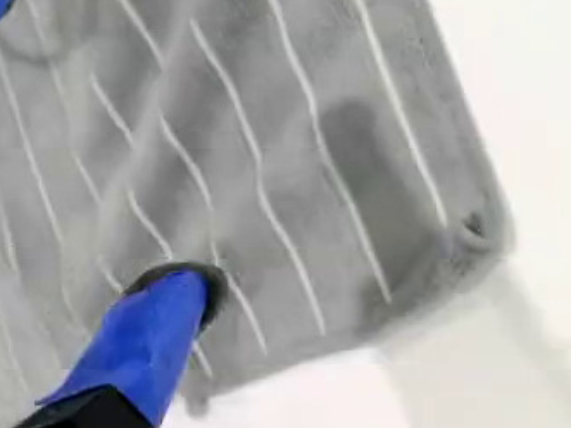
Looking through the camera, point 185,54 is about 248 mm away.
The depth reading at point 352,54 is 222 mm.
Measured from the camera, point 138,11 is 258 mm away.
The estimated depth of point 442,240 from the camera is 217 mm.
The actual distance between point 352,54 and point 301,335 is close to 88 mm.
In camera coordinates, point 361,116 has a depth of 223 mm.
